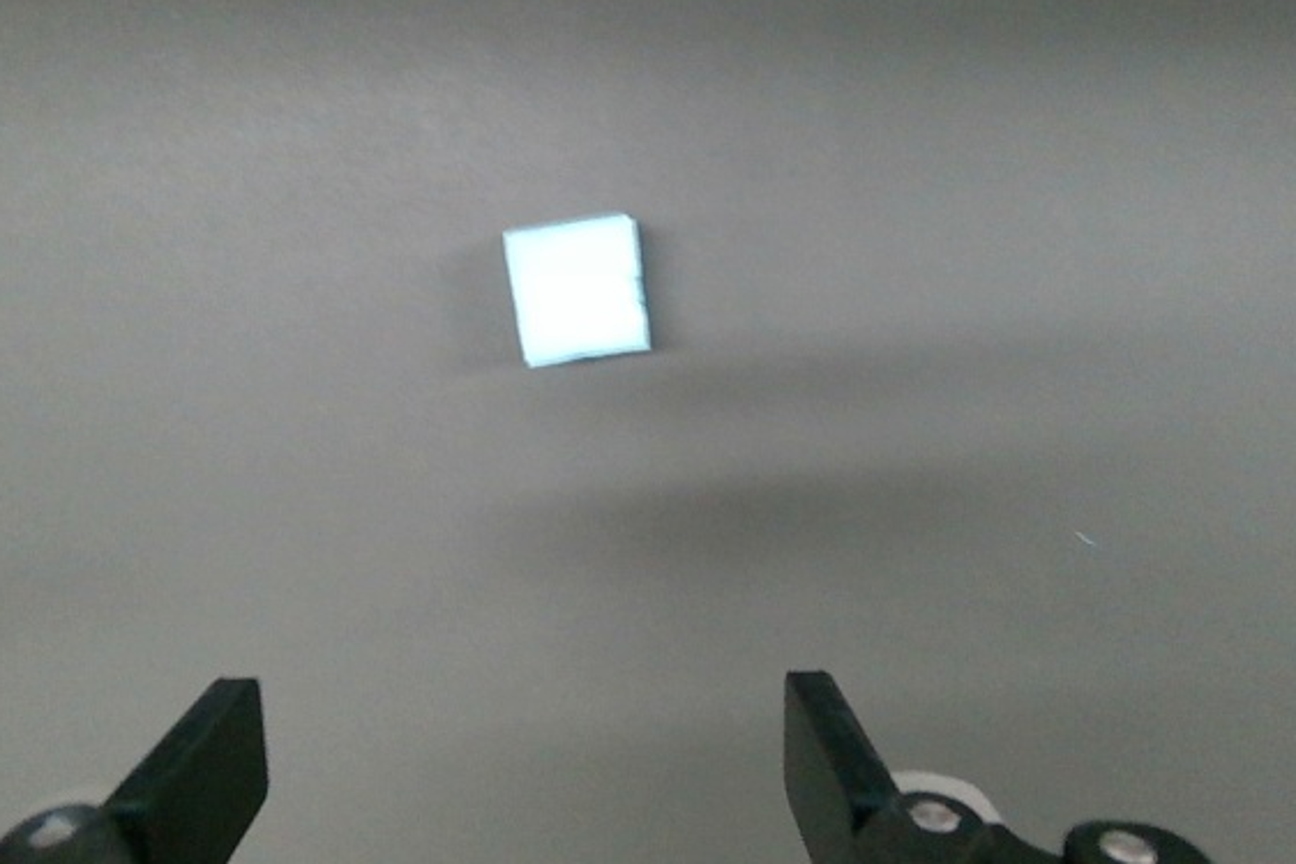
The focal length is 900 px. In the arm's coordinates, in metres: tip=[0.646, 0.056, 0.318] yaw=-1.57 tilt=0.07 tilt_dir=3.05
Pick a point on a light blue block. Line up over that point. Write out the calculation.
Light blue block: pixel (573, 270)
Spot straight below the gripper: (568, 413)
Offset right in the picture ≈ 0.005 m
Offset up in the picture ≈ 0.077 m
Picture right, in the arm's axes = (cos(yaw), sin(yaw)) = (cos(-1.57), sin(-1.57)) = (0.001, -1.000)
Picture up, in the arm's axes = (-sin(yaw), cos(yaw)) = (1.000, 0.001)
Move = offset right * picture right + offset up * picture up = 0.005 * (0.001, -1.000) + 0.077 * (1.000, 0.001) = (0.077, -0.005) m
New position = tip + move = (0.646, 0.056) + (0.077, -0.005) = (0.723, 0.051) m
Distance to move = sqrt(0.077^2 + (-0.005)^2) = 0.077 m
Lined up before moving (within 0.02 m)? 0.077 >= 0.02, so no
